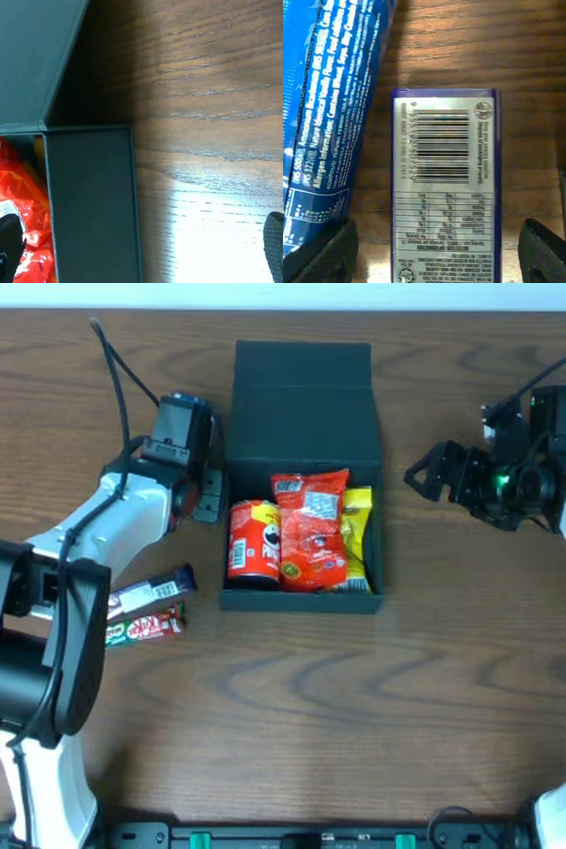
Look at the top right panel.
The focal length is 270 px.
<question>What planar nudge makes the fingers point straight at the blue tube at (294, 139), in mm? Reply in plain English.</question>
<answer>Shift 39 millimetres to the left and 39 millimetres up.</answer>
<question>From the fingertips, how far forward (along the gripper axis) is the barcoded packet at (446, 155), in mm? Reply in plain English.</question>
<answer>8 millimetres more.</answer>
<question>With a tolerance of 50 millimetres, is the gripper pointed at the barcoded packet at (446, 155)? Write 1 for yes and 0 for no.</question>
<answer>1</answer>
